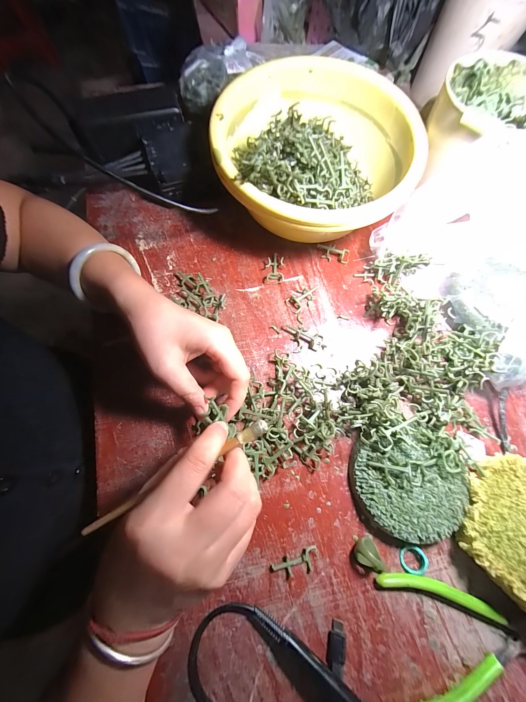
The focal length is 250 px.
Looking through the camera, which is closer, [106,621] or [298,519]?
[106,621]

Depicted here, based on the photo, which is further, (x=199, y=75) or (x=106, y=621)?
(x=199, y=75)

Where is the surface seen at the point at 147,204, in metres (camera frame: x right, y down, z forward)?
(-0.157, -0.199, 0.344)

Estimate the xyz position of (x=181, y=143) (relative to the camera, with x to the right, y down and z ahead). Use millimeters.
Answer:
(-100, -254, 310)

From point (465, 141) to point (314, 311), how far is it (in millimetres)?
215

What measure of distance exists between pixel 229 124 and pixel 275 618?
50.1 cm

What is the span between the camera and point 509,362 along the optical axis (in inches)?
9.36

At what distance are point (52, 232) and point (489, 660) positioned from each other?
0.555 metres

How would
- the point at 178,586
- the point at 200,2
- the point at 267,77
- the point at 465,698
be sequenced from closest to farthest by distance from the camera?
the point at 178,586, the point at 465,698, the point at 267,77, the point at 200,2

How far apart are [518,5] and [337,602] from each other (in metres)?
0.667

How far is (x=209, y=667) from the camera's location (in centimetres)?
21.0

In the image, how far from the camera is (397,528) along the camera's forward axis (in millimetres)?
223

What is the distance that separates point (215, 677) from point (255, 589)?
0.068 meters

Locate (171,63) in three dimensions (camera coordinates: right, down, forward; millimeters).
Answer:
(-292, -921, 810)

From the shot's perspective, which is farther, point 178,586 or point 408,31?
point 408,31

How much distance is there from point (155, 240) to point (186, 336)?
193 mm

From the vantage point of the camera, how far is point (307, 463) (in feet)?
0.839

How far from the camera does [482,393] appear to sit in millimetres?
281

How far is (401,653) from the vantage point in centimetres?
21.5

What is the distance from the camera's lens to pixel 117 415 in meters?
0.267

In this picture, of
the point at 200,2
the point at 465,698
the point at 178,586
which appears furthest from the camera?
the point at 200,2

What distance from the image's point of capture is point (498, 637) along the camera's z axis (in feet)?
0.718

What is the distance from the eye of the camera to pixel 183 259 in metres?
0.322
